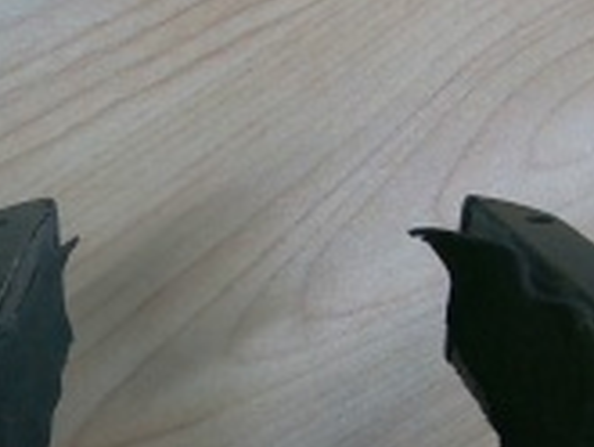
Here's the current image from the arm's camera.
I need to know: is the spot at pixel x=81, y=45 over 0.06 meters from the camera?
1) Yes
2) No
1)
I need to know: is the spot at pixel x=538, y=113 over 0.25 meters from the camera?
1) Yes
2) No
2)
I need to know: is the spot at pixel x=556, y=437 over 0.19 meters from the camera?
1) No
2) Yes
1)
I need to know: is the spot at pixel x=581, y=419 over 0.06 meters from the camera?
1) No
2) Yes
2)
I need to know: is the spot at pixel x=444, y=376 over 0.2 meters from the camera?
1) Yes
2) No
2)
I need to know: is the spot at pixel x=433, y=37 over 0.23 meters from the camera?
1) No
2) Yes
1)
